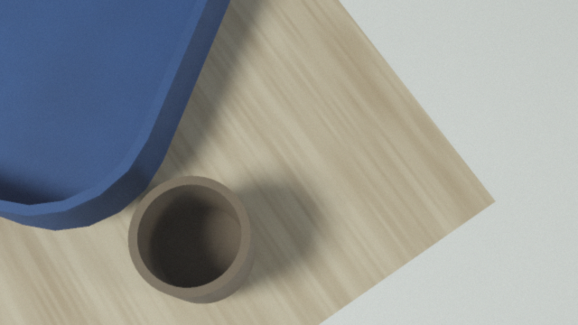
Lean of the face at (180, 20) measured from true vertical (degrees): 90°
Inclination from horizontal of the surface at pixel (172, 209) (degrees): 88°
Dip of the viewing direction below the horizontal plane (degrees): 74°
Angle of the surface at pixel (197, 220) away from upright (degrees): 90°
